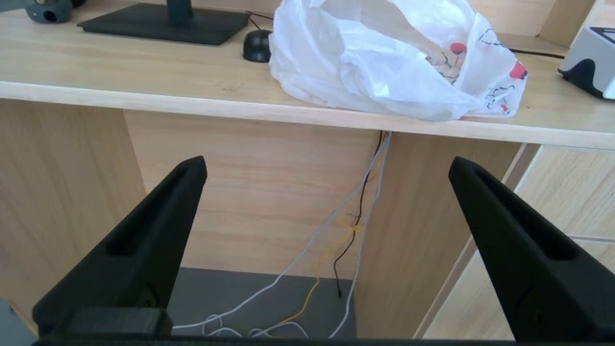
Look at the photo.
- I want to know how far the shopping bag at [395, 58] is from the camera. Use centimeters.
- 23.5 centimeters
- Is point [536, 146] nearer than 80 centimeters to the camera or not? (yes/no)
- yes
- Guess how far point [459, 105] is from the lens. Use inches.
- 9.4 inches
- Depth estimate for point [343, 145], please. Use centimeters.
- 92.2 centimeters
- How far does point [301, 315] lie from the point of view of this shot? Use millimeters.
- 1210 millimeters
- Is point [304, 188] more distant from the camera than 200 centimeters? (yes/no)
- no
